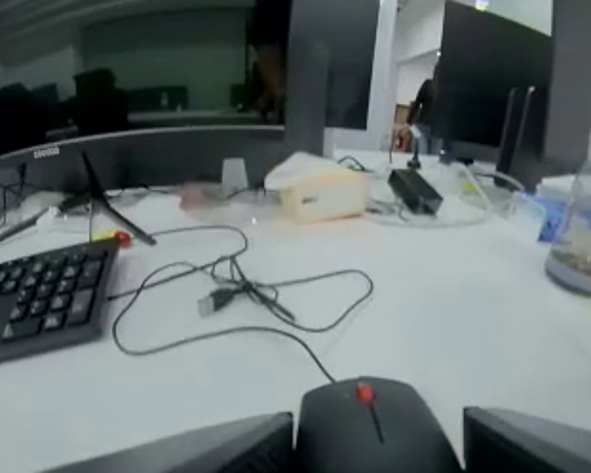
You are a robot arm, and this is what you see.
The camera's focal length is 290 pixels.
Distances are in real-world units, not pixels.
* **spatial distance the spot at (485, 405) to the spot at (124, 189):** 57.5 cm
* **spatial distance the spot at (508, 306) to the spot at (324, 460):** 20.0 cm
* **spatial distance the spot at (141, 92) to the spot at (217, 27):** 10.7 cm
* **camera-to-spot at (124, 189) distance:** 49.2 cm
* **the spot at (485, 405) z-depth:** 11.4 cm
